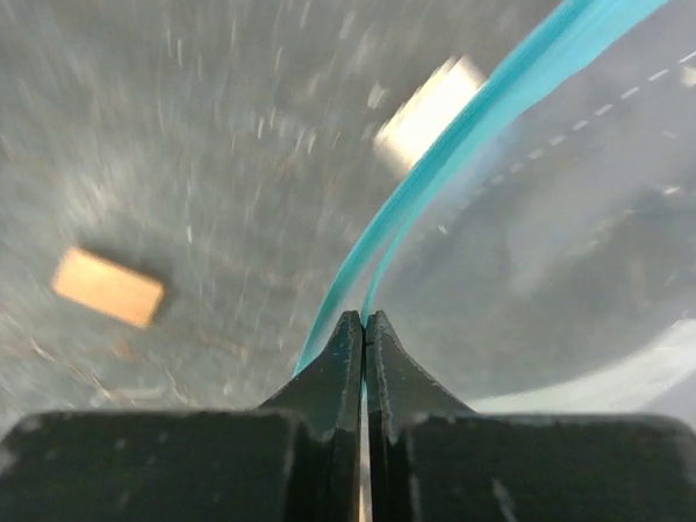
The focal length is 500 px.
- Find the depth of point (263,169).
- 30.7 cm
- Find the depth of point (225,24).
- 29.8 cm
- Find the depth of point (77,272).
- 26.6 cm
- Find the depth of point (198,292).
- 30.3 cm
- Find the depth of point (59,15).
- 28.0 cm
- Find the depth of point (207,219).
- 30.2 cm
